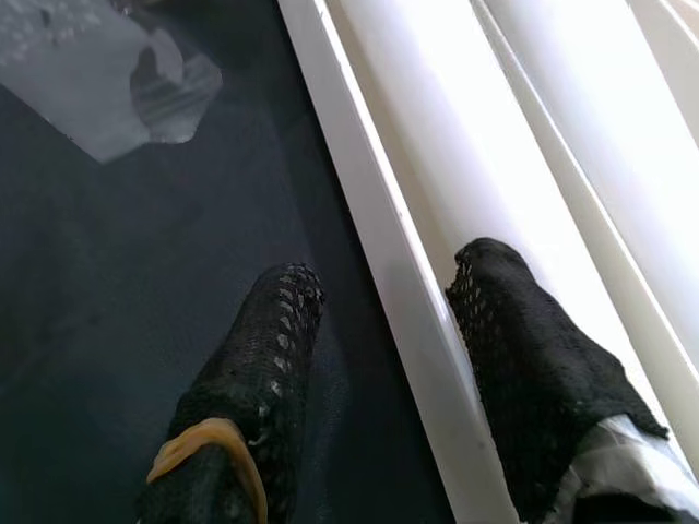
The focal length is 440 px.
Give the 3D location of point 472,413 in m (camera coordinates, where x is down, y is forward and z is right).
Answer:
(0.030, 0.086, 0.024)

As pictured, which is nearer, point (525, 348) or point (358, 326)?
point (525, 348)

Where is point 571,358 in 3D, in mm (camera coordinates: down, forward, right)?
(14, 60, 30)

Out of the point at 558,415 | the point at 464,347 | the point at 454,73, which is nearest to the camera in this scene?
the point at 558,415

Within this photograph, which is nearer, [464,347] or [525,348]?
[525,348]

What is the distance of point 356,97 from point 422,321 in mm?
66

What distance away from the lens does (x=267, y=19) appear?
169 mm

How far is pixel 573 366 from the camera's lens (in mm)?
59

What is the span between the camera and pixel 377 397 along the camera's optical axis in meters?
0.123

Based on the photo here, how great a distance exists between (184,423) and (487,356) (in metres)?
0.049

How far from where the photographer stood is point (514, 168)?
12.1 cm

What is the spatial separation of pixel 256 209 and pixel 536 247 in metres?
0.086

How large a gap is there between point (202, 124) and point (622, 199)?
136 mm

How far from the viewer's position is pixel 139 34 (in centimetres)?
15.8

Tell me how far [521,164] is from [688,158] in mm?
60

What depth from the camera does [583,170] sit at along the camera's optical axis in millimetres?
134

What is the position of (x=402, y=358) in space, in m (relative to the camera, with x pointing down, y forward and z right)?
(0.026, 0.117, 0.014)

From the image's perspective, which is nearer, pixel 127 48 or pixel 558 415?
pixel 558 415

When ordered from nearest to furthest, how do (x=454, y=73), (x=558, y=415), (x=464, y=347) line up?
(x=558, y=415)
(x=464, y=347)
(x=454, y=73)

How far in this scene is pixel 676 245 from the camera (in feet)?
0.410

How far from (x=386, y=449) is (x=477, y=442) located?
38 mm

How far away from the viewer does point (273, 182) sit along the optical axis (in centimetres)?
14.9

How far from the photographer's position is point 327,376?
123 millimetres
